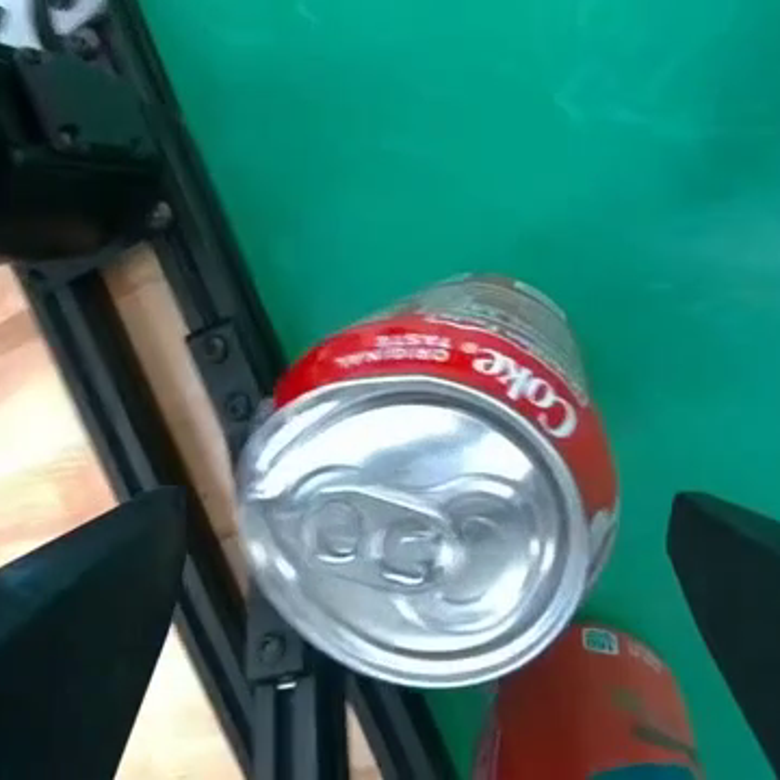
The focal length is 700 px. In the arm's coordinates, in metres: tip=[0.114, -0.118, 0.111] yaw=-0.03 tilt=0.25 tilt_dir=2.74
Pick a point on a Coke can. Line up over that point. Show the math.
Coke can: pixel (423, 521)
Going straight down, the gripper lands at: (430, 518)
Error right in the picture ≈ -0.001 m
Error up in the picture ≈ 0.001 m
Picture right, in the arm's axes = (cos(yaw), sin(yaw)) = (cos(-0.03), sin(-0.03)) = (1.000, -0.030)
Picture up, in the arm's axes = (-sin(yaw), cos(yaw)) = (0.030, 1.000)
Move = error right × picture right + error up × picture up = -0.001 × (1.000, -0.030) + 0.001 × (0.030, 1.000) = (-0.001, 0.001) m
New position = tip + move = (0.114, -0.118) + (-0.001, 0.001) = (0.113, -0.117) m
Length of the move = √((-0.001)² + 0.001²) = 0.001 m
Already lined up (within 0.02 m)? 0.001 < 0.02, so yes
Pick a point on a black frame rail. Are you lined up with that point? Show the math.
Black frame rail: pixel (209, 371)
Going straight down, the gripper lands at: (430, 518)
Error right in the picture ≈ -0.085 m
Error up in the picture ≈ -0.003 m
Picture right, in the arm's axes = (cos(yaw), sin(yaw)) = (cos(-0.03), sin(-0.03)) = (1.000, -0.030)
Picture up, in the arm's axes = (-sin(yaw), cos(yaw)) = (0.030, 1.000)
Move = error right × picture right + error up × picture up = -0.085 × (1.000, -0.030) + (-0.003) × (0.030, 1.000) = (-0.085, 0.000) m
New position = tip + move = (0.114, -0.118) + (-0.085, 0.000) = (0.029, -0.118) m
Length of the move = √((-0.085)² + 0.000²) = 0.085 m
Lined up (within 0.02 m)? 0.085 ≥ 0.02, so no
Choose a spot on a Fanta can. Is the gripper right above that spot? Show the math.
Fanta can: pixel (588, 705)
Going straight down, the gripper lands at: (430, 518)
Error right in the picture ≈ 0.033 m
Error up in the picture ≈ -0.080 m
Picture right, in the arm's axes = (cos(yaw), sin(yaw)) = (cos(-0.03), sin(-0.03)) = (1.000, -0.030)
Picture up, in the arm's axes = (-sin(yaw), cos(yaw)) = (0.030, 1.000)
Move = error right × picture right + error up × picture up = 0.033 × (1.000, -0.030) + (-0.080) × (0.030, 1.000) = (0.031, -0.081) m
New position = tip + move = (0.114, -0.118) + (0.031, -0.081) = (0.145, -0.199) m
Length of the move = √(0.031² + (-0.081)²) = 0.087 m
Lined up (within 0.02 m)? 0.087 ≥ 0.02, so no
